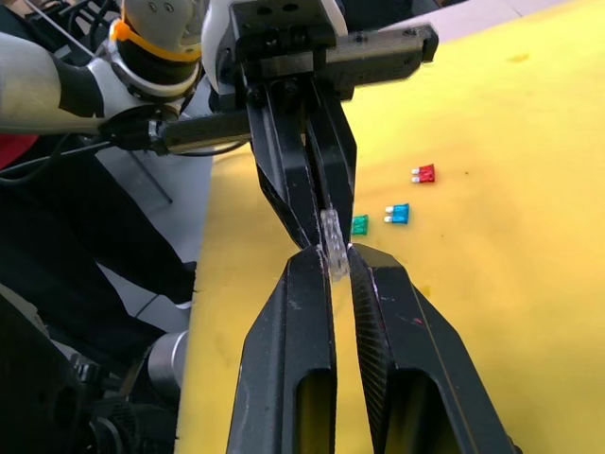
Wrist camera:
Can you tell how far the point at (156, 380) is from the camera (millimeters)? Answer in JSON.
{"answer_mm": 431}
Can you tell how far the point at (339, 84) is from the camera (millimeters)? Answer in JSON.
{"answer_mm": 145}
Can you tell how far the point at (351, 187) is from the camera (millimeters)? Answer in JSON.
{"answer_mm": 113}
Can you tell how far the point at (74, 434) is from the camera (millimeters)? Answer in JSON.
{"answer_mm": 303}
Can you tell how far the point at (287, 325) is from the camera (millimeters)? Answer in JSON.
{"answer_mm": 66}
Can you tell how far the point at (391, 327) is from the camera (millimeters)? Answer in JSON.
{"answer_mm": 64}
